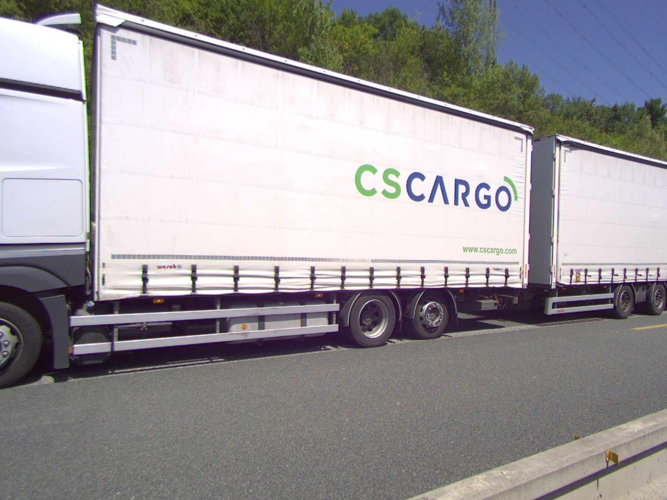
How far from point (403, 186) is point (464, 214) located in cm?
149

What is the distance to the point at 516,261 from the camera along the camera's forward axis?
8717 millimetres

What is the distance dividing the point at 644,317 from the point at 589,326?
2557mm

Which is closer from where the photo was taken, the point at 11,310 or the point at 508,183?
the point at 11,310

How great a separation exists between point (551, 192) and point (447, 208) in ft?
10.4

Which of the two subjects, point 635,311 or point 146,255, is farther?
point 635,311

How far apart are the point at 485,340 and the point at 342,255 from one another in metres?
3.00

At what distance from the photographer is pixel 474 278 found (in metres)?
7.99

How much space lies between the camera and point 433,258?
7.47 meters

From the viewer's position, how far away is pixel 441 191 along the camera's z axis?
747cm

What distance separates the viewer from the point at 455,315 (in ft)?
25.8

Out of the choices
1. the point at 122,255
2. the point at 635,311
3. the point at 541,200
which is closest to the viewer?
the point at 122,255

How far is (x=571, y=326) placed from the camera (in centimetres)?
909

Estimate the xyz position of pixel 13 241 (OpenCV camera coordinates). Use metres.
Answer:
(-3.34, -0.08, 4.43)

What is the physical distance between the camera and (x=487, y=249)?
818 cm

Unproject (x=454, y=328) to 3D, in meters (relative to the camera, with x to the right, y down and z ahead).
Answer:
(2.33, 1.46, 8.26)

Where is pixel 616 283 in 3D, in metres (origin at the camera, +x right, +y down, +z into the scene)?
(7.55, 0.86, 11.54)

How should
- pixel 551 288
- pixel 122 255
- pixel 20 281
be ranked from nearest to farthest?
pixel 20 281 < pixel 122 255 < pixel 551 288

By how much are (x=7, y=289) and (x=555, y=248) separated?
1034 centimetres

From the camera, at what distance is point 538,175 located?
352 inches

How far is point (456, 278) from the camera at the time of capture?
7743 mm

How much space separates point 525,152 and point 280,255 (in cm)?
576
